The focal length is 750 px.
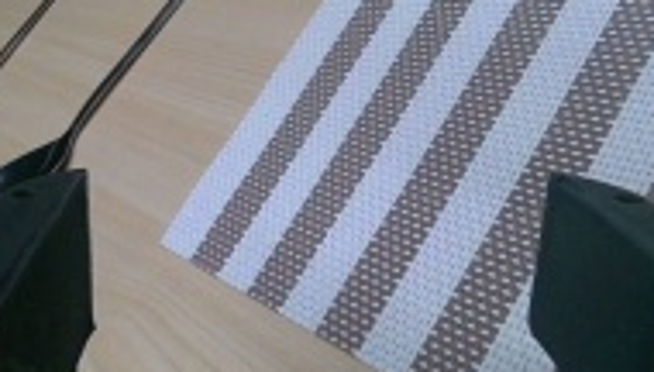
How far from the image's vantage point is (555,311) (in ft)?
0.320

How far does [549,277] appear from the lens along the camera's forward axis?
0.325 ft

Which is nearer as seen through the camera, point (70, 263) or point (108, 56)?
point (70, 263)

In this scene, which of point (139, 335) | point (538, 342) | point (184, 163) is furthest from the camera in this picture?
point (184, 163)

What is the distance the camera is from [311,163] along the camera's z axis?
178 millimetres

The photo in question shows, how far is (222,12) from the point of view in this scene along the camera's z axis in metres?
0.238

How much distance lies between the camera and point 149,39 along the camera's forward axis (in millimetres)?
253

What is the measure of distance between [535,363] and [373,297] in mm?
34

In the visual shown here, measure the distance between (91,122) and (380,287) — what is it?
13.8cm

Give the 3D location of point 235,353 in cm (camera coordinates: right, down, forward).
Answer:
(-2.0, 3.6, 16.0)

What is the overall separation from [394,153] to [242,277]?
4.4 cm

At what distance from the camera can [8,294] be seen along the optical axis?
0.225ft

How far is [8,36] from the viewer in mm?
332

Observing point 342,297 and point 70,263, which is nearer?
point 70,263

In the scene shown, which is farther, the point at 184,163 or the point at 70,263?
the point at 184,163

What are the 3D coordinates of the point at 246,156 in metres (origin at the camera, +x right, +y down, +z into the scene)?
(-0.021, -0.008, 0.193)

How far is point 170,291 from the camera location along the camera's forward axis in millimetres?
180

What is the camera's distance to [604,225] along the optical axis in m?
0.086

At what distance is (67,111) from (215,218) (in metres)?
0.104

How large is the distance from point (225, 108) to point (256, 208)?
0.136 ft

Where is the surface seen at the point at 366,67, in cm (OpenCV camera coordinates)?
(0.9, -2.9, 18.6)

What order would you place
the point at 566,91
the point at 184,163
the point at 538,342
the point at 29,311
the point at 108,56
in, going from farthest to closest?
the point at 108,56 > the point at 184,163 > the point at 566,91 > the point at 538,342 > the point at 29,311

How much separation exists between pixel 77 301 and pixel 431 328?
0.069 metres
